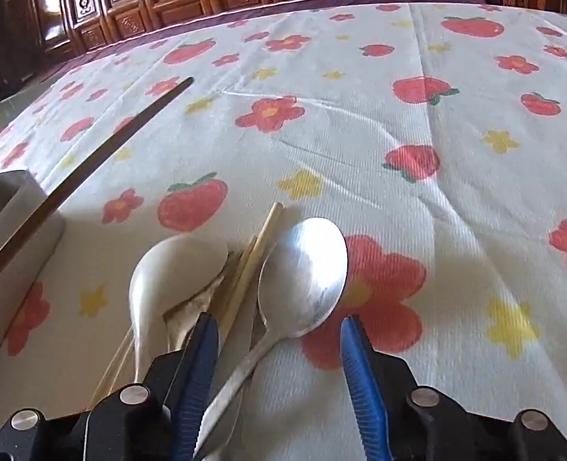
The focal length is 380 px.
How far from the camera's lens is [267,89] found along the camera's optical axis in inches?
12.81

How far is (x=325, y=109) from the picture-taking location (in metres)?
0.28

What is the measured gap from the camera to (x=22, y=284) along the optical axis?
0.695 ft

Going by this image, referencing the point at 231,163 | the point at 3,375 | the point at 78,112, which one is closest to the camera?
the point at 3,375

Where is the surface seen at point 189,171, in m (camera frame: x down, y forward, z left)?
(-0.043, 0.262, 0.067)

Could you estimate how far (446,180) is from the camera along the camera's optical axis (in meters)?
0.20

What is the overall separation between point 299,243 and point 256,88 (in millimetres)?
225

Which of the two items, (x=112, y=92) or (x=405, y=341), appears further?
(x=112, y=92)

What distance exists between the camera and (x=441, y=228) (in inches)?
6.99

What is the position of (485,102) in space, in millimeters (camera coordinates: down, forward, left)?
(-97, 244, -153)

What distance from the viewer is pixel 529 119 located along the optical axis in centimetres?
22.0

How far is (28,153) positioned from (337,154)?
1.310ft

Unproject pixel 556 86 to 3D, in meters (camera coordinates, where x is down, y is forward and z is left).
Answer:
(-0.125, 0.243, -0.237)

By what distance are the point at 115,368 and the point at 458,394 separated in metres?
0.16

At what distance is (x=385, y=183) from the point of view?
20.8cm

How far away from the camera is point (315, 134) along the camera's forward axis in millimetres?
257

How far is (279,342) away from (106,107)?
0.39m

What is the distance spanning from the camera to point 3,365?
0.582ft

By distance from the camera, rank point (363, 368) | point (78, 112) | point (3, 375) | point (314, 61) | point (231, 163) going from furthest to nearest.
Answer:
1. point (78, 112)
2. point (314, 61)
3. point (231, 163)
4. point (3, 375)
5. point (363, 368)

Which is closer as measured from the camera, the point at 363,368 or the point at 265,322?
the point at 363,368

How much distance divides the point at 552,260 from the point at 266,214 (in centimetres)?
15.7

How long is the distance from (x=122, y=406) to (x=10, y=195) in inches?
11.26
